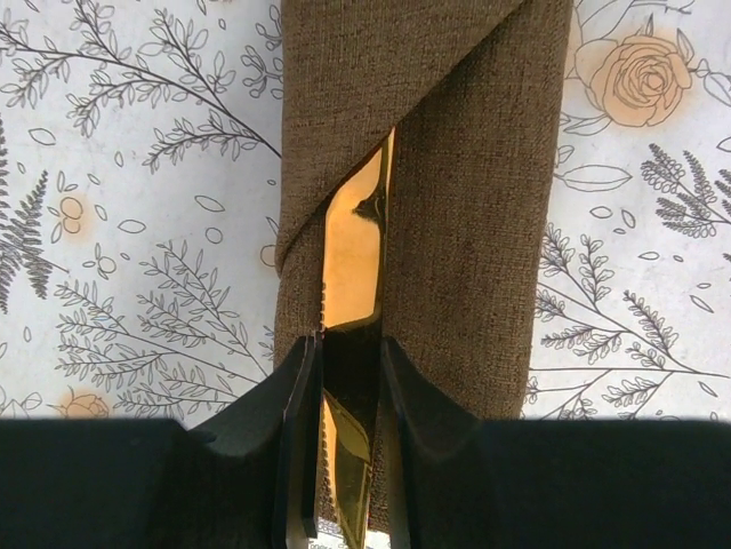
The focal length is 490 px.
- pixel (71, 120) ↔ the gold utensil at (353, 246) distance: 116 mm.
- pixel (346, 279) depth from viewpoint: 139 mm.
- distance camera to the gold utensil at (353, 246): 139 mm.
- farther of pixel (45, 323) and pixel (677, 100): Pixel (45, 323).
